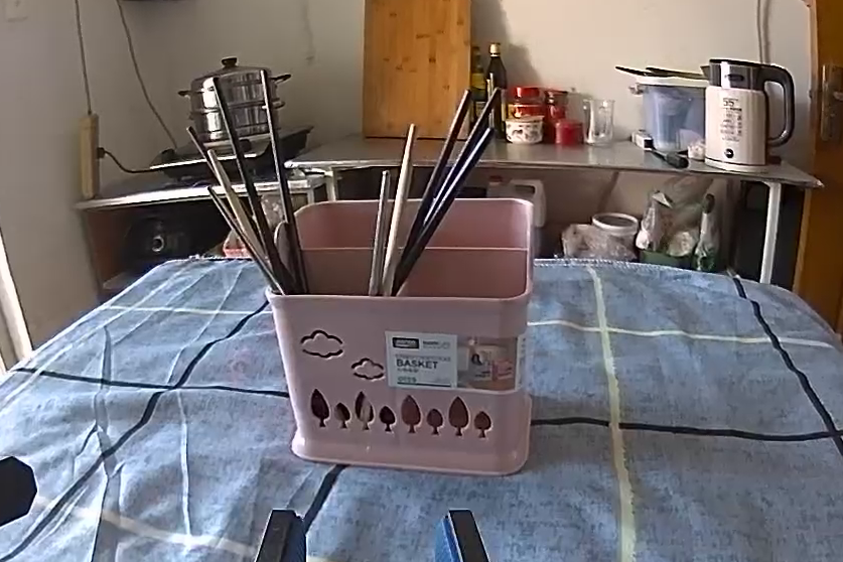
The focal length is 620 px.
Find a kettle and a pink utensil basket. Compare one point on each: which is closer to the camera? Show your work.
Kettle: pixel (735, 87), depth ≈ 102.0 cm
Pink utensil basket: pixel (417, 378), depth ≈ 34.8 cm
Comparison: 34.8 < 102.0
Closer: pink utensil basket
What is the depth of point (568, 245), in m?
1.58
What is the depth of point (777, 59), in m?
1.27
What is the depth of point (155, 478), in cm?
37.7
